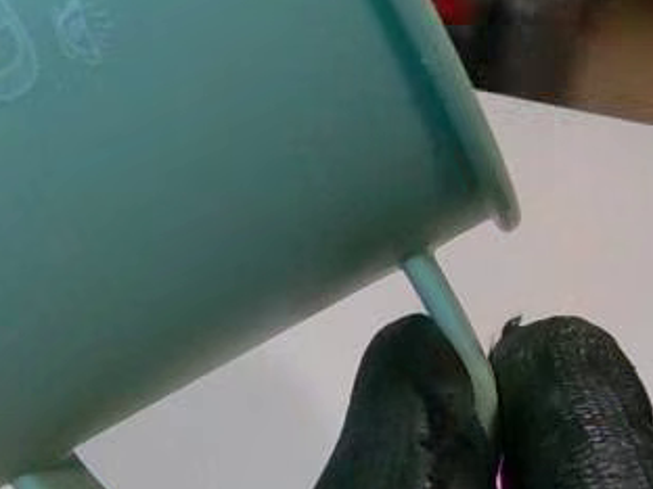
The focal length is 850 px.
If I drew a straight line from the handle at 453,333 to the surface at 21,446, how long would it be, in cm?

5.4

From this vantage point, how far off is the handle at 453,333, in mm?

89

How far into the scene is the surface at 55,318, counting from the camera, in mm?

91

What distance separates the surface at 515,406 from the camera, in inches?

3.2

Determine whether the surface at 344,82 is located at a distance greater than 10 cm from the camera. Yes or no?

no

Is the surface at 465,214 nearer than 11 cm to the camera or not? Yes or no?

yes

